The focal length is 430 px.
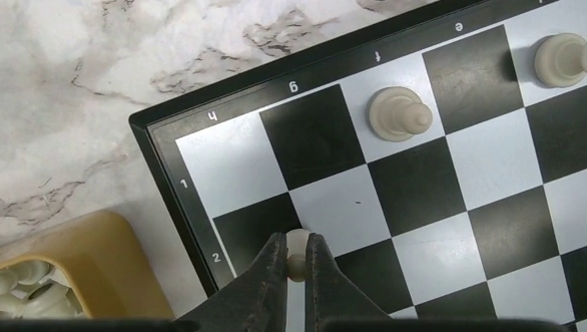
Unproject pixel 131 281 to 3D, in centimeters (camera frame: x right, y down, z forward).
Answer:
(-6.3, 4.5, 17.2)

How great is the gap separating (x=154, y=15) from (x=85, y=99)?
44 millimetres

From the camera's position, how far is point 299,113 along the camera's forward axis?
162 mm

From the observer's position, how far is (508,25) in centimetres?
15.5

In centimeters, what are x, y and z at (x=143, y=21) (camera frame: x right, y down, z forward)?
(-5.8, -5.6, 17.5)

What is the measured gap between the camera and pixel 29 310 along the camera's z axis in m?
0.176

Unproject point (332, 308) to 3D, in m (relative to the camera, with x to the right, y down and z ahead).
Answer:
(0.007, 0.027, 0.082)

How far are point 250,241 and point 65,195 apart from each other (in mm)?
82

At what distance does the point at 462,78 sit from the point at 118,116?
5.34 inches

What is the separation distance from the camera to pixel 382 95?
15.5 centimetres

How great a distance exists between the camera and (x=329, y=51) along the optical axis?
15.9 cm

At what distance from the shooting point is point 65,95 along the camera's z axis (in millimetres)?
180

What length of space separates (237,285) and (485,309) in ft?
0.410

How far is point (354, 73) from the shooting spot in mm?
159

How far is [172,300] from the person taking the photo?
194mm

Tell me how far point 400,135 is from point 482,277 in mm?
71

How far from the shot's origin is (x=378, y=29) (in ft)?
0.518

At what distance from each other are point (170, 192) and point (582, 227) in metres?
0.165
